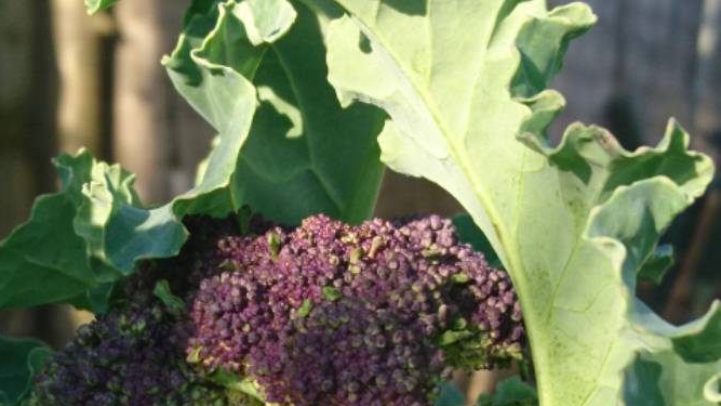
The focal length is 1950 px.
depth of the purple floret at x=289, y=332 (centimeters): 44.5
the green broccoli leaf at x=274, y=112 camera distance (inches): 20.3
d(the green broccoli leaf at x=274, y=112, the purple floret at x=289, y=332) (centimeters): 9.2
